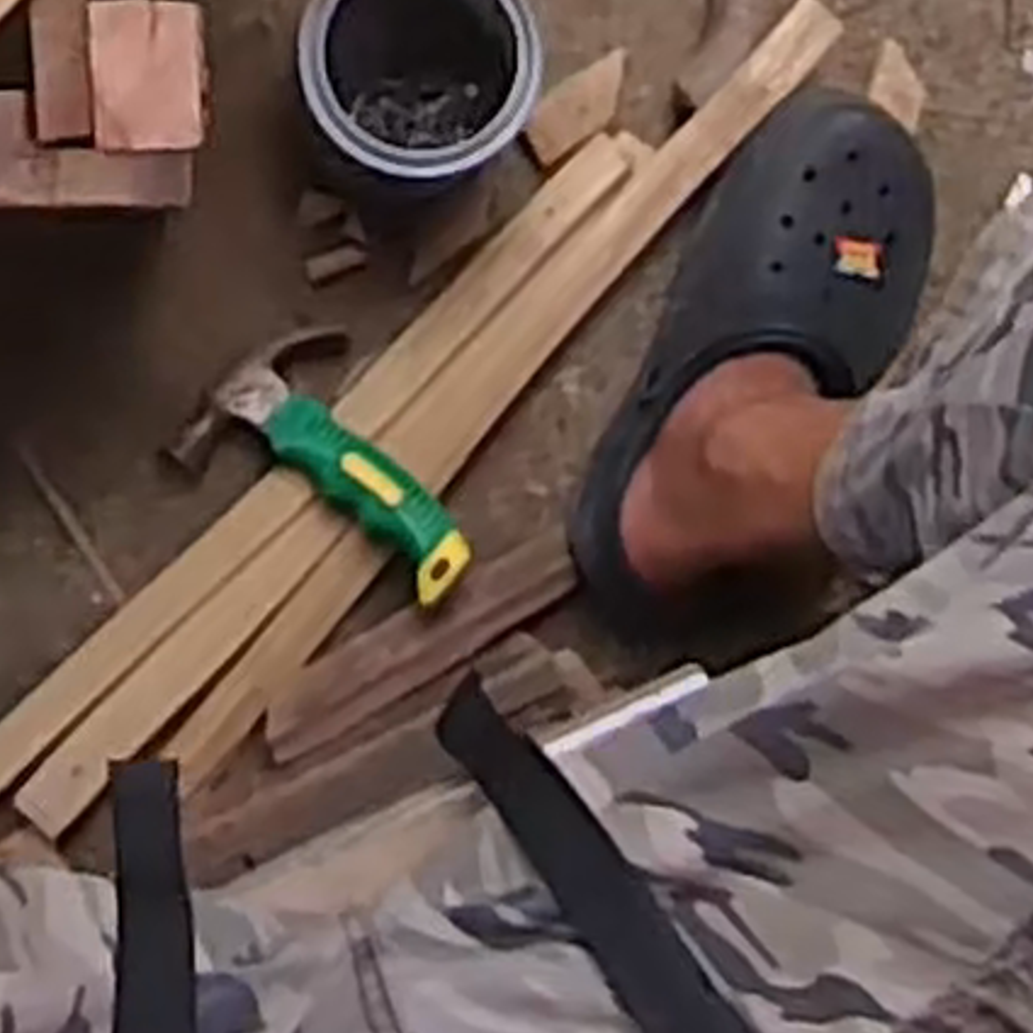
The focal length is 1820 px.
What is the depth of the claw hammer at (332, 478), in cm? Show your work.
Opposite edges: (205, 399), (472, 559)
Real size parallel to the image plane ≈ 15.2 cm
Size in the image = √((472 - 205)² + (559 - 399)²) = 311 px
Distance from the camera = focal length × real size / size in the image = 1820 × 15.2 / 311 = 89.0 cm
